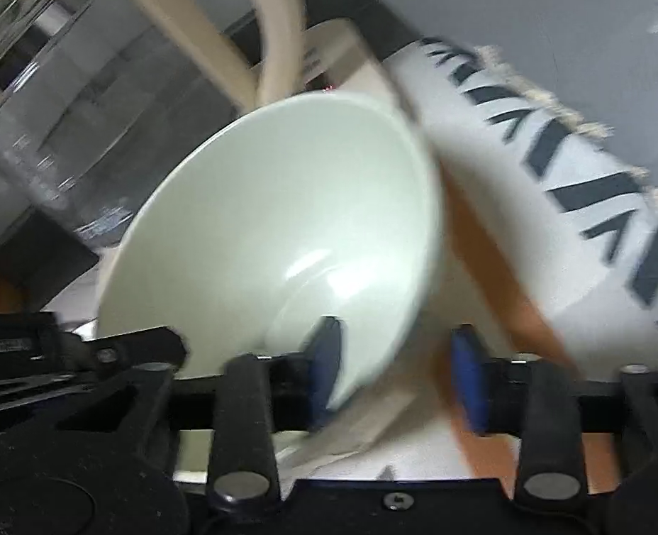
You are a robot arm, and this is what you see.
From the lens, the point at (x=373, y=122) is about 16.7 cm away.
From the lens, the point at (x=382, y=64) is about 31.0 cm away.
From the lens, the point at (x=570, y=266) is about 18.4 cm away.
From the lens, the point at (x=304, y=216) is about 20.7 cm away.
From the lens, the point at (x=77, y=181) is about 23.4 cm away.
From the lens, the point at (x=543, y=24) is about 45.4 cm away.
